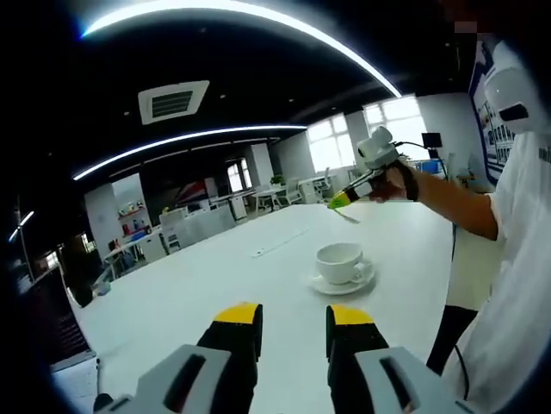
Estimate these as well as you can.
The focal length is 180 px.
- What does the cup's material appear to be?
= It appears to be made of glazed ceramic or porcelain.
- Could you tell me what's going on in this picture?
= In an office-like room, a person in a white top holds a handheld device with green tips over a big white table with a cup and saucer on it, while two gripper fingers with yellow tips reach in from the bottom.
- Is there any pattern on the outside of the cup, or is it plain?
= The cup looks plain white with no visible pattern.
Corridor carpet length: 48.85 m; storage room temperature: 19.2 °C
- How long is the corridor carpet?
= The corridor carpet is 48.85 m long.
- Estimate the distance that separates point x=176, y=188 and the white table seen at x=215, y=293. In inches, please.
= 202.4
